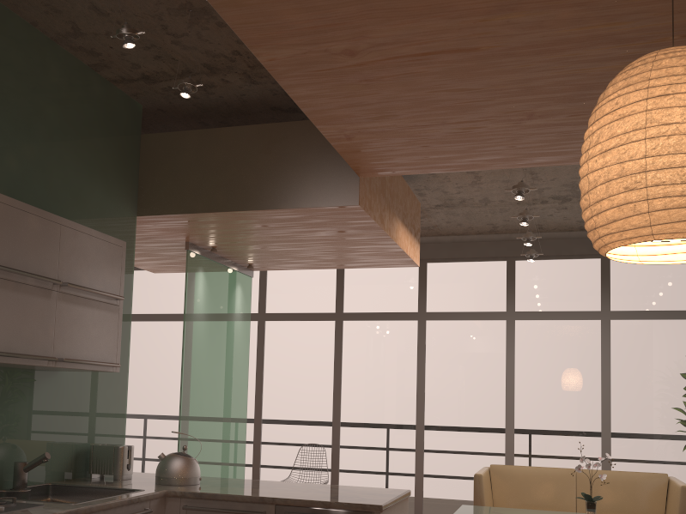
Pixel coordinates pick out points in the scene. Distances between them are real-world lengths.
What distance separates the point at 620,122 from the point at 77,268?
9.69ft

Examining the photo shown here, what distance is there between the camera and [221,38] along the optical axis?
4343mm

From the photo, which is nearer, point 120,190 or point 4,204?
point 4,204

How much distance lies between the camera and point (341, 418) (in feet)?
29.5

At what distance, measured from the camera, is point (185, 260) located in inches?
266

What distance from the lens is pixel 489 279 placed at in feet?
29.0

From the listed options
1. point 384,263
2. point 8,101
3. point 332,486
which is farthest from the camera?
point 384,263

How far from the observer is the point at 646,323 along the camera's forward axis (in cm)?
830

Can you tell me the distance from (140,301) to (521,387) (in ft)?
16.5

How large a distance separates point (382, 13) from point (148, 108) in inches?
116

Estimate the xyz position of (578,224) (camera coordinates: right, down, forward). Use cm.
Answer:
(255, -34, 837)

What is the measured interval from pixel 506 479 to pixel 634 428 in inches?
72.2

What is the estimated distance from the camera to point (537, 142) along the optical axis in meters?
4.09

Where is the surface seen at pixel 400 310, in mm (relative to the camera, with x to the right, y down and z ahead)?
(686, 639, 9061)

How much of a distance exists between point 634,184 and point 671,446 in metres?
7.31

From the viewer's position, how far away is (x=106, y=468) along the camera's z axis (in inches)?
172

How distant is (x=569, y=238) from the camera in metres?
8.71

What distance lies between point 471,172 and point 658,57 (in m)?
4.96

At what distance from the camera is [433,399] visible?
8.75 m

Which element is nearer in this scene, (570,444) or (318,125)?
(318,125)

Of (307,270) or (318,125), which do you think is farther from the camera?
(307,270)

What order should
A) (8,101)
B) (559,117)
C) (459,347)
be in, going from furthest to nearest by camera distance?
(459,347)
(8,101)
(559,117)

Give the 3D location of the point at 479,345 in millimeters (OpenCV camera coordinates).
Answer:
(1573, 1022, 8731)
